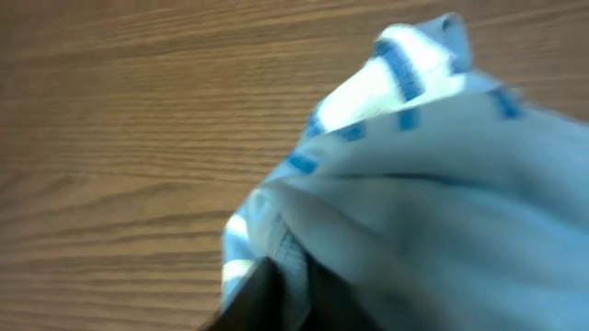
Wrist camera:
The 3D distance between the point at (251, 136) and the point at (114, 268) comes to 4.6 inches.
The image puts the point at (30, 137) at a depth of 8.6 inches.
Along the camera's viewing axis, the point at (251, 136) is 6.5 inches out.
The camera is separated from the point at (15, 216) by 8.3 inches.
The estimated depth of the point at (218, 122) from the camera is 6.8 inches.
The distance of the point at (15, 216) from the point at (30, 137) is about 2.3 inches.
